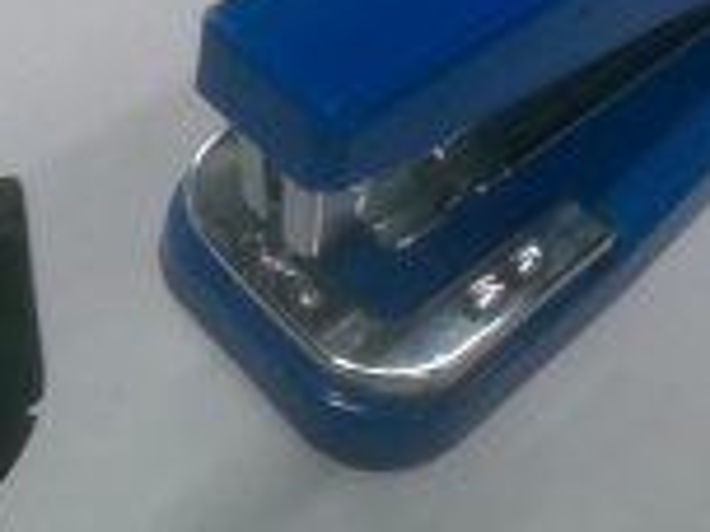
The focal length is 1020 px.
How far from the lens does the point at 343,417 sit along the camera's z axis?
13.9cm

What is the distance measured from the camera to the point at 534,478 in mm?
144

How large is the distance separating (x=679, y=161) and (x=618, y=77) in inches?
0.75

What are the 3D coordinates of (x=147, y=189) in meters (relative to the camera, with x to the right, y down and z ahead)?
(-0.034, -0.013, 0.168)

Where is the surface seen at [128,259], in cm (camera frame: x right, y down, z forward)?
(-3.5, -0.1, 16.0)

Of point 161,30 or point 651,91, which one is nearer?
point 651,91

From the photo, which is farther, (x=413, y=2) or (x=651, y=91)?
(x=651, y=91)

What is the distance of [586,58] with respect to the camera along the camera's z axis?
13.6 cm

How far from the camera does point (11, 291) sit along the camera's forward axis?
0.088 meters

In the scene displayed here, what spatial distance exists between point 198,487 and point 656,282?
3.03 inches

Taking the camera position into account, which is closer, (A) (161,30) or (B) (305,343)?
(B) (305,343)

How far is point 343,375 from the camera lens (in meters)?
0.136

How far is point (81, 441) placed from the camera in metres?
0.144

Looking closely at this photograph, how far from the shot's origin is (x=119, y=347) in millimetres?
152

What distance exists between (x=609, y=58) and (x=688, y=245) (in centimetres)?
3.5

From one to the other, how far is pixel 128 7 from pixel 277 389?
8.8cm

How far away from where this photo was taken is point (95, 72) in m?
0.182

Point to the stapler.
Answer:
(506, 128)
